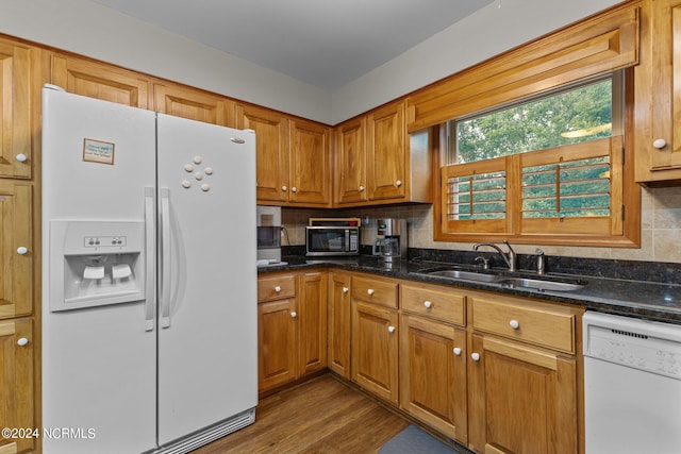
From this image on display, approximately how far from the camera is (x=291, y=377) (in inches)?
89.2

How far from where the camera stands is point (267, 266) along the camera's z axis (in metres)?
2.15

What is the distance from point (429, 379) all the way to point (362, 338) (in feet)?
1.85

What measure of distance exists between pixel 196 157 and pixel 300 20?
3.66ft

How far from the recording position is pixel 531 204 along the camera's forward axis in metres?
1.90

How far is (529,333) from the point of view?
1.33 meters

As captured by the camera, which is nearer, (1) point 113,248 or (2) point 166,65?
(1) point 113,248

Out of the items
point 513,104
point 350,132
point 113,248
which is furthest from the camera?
point 350,132

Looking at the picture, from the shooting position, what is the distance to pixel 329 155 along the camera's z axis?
2.91m

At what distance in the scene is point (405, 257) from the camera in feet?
8.38

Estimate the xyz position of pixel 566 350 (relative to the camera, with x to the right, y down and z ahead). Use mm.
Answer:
(904, 493, 1222)

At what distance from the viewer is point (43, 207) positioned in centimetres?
131

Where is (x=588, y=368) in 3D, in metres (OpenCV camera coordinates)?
(0.94, 0.54, 1.16)

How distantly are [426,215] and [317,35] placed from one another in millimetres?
1539

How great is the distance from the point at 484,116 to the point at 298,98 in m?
1.55

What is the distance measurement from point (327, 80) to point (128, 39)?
4.86 feet

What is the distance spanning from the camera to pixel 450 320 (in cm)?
162

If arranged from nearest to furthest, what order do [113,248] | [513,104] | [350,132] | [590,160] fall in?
[113,248] → [590,160] → [513,104] → [350,132]

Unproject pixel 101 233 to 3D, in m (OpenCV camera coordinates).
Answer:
(-1.09, 0.03, 1.39)

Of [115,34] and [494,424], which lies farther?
[115,34]

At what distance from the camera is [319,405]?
2094 millimetres

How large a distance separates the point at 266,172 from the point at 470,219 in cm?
161

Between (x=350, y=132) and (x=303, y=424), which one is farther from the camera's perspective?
(x=350, y=132)
